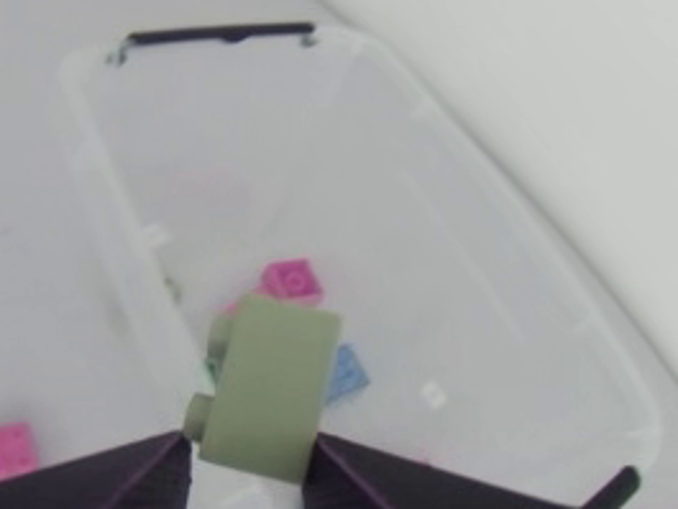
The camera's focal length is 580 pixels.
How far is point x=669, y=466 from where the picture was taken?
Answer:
About 45.3 cm
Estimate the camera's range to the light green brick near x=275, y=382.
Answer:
About 9.5 cm
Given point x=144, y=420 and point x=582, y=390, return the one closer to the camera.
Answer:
Point x=582, y=390
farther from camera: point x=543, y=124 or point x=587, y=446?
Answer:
Point x=543, y=124
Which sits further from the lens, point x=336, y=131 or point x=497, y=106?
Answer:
Point x=497, y=106
